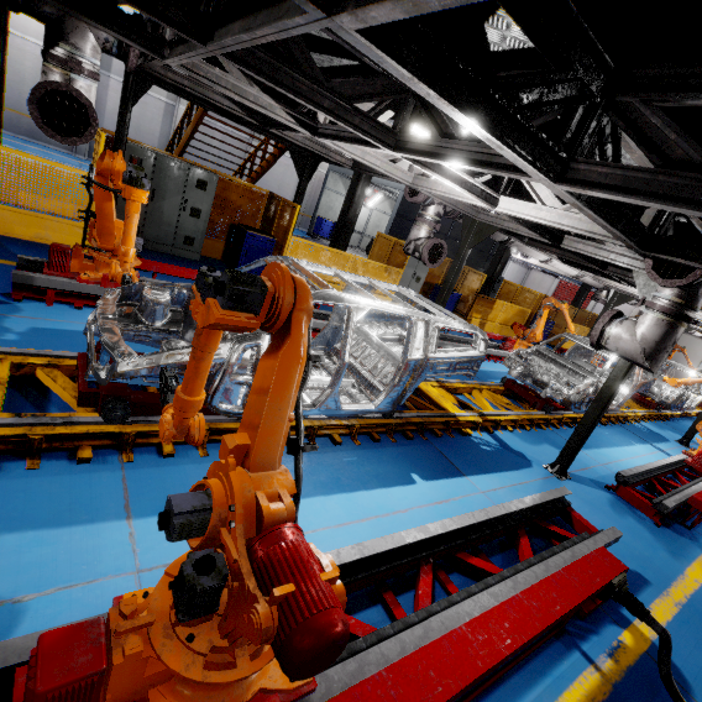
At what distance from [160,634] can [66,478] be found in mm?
2056

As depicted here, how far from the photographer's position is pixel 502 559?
13.4 feet

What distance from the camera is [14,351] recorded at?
4.04 meters

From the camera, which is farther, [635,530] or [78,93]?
[635,530]

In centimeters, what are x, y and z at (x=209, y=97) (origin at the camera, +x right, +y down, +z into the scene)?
(-235, -424, 675)

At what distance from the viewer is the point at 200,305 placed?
233cm

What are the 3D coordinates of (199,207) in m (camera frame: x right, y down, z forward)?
(-3.72, -3.56, 9.98)

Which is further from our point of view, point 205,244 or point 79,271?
point 205,244

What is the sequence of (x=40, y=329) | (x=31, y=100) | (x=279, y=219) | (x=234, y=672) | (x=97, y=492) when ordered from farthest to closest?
(x=279, y=219) → (x=40, y=329) → (x=31, y=100) → (x=97, y=492) → (x=234, y=672)

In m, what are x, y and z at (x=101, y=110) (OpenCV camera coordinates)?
(-12.00, -11.62, 19.76)

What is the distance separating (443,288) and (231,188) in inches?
252

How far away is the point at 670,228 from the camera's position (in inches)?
172

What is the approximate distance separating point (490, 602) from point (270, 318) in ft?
8.99

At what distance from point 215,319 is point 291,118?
4.67 m

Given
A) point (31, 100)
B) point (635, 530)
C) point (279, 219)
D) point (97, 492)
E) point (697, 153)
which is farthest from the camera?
point (279, 219)

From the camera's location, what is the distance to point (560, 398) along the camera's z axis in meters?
8.07

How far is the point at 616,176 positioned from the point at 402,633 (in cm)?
335

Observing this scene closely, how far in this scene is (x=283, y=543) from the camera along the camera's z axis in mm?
1818

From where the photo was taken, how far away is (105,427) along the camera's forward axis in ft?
11.7

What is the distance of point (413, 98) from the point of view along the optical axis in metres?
4.17

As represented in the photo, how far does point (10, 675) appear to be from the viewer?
6.15 feet

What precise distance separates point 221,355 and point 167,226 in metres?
7.66

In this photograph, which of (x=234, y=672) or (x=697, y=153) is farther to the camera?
(x=697, y=153)
